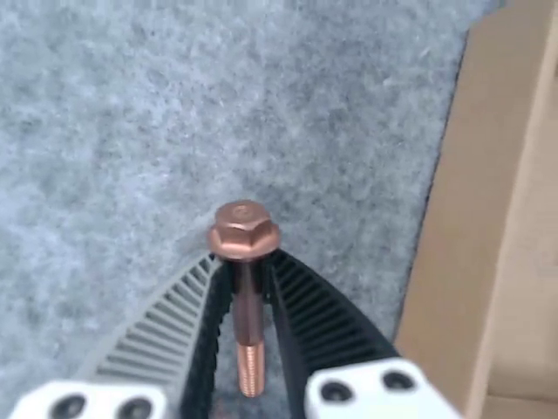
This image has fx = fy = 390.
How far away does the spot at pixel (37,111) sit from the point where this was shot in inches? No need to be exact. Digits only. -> 5
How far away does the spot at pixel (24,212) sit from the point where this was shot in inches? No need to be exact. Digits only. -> 5
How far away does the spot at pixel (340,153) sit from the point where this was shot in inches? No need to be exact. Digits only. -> 6
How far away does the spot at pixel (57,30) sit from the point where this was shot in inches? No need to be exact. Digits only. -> 5
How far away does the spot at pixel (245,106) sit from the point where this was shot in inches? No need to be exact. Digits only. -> 6
